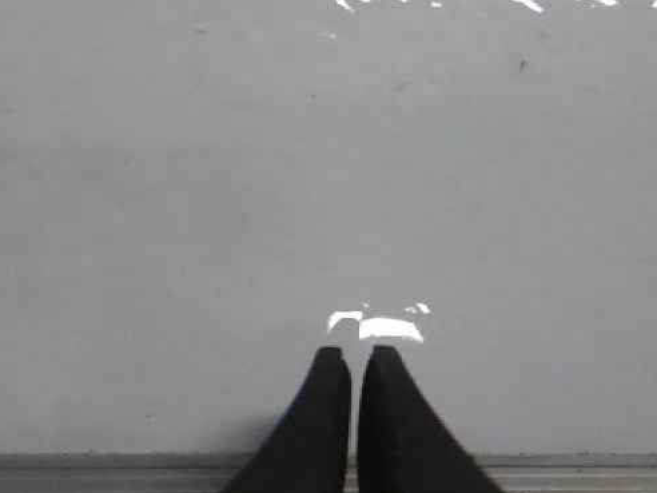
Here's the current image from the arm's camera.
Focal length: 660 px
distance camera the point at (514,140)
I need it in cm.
16.1cm
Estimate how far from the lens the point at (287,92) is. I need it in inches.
6.3in
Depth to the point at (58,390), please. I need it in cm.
15.7cm
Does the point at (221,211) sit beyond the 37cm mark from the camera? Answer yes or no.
no
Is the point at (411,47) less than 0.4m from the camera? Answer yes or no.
yes
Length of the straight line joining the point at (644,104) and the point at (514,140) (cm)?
3.5cm
